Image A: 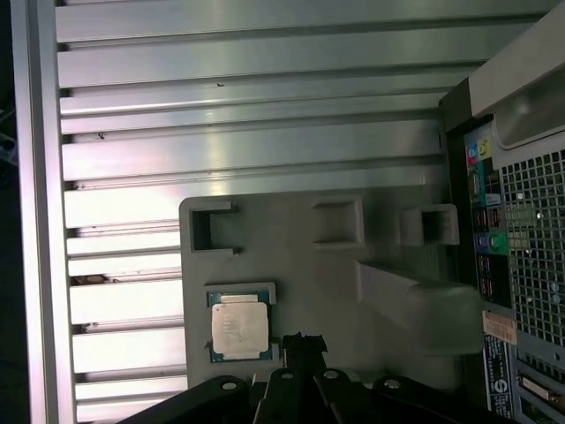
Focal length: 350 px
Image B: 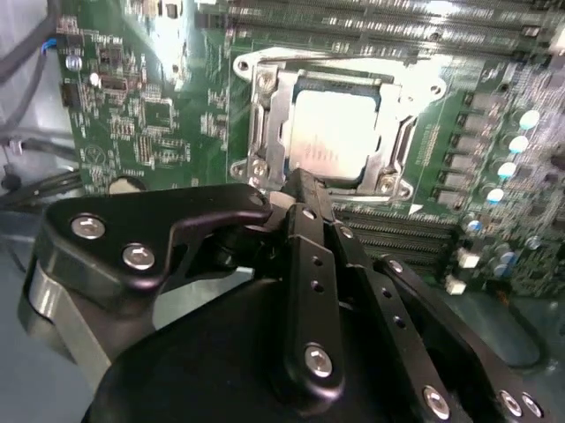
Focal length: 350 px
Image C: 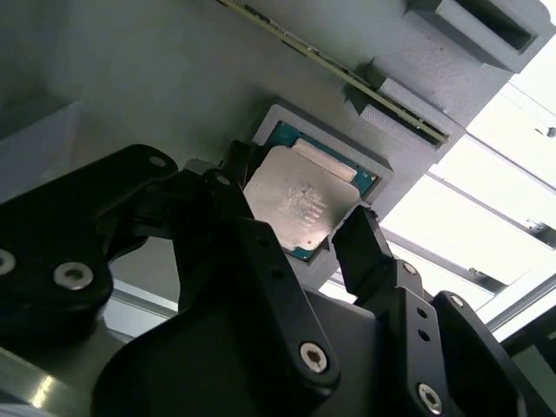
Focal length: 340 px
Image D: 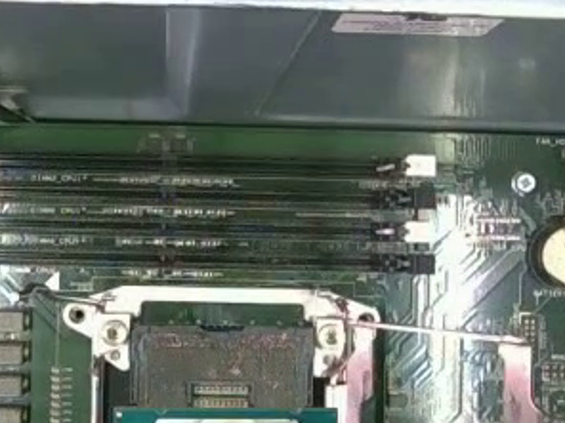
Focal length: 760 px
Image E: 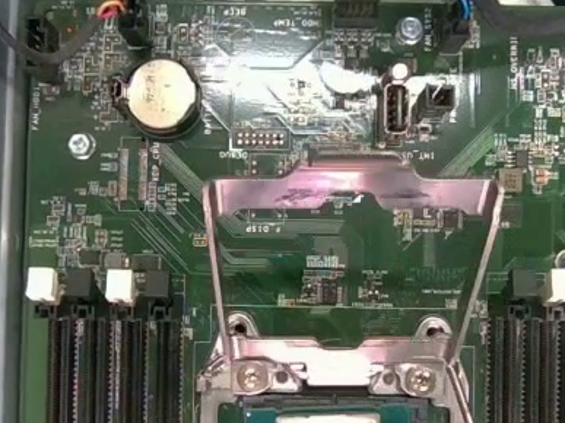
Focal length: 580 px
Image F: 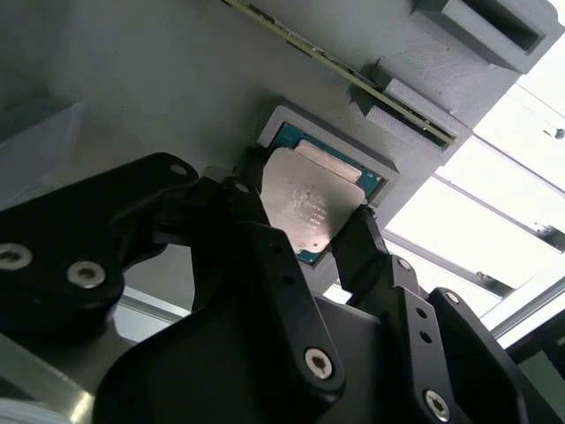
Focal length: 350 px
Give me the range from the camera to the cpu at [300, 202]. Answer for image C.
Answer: 146 millimetres
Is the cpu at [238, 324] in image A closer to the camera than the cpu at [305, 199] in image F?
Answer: No
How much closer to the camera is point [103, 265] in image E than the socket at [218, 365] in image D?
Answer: 77 millimetres
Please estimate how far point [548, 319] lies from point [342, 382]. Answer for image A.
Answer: 173 millimetres
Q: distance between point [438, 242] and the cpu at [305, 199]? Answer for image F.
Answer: 85 millimetres
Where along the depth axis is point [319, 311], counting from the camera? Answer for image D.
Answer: 251 millimetres
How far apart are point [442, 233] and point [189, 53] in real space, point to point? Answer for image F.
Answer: 145 millimetres
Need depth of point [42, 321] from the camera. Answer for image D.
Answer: 240 millimetres
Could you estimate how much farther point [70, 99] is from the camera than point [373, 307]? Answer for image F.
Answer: 33 millimetres
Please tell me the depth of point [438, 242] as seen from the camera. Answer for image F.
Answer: 181 millimetres
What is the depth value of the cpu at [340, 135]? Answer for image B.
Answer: 179 millimetres
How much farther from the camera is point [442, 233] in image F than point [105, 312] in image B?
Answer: 111 millimetres
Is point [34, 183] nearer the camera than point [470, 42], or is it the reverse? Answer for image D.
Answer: Point [470, 42]
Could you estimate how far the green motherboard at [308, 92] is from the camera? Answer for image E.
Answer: 172 millimetres
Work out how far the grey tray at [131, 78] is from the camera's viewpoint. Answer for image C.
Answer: 134 millimetres
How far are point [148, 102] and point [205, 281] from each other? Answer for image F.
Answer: 82 millimetres
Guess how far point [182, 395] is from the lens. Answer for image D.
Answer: 241 millimetres
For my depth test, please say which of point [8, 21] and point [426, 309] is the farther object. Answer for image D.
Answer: Point [426, 309]
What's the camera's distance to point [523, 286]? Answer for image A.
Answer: 224 millimetres
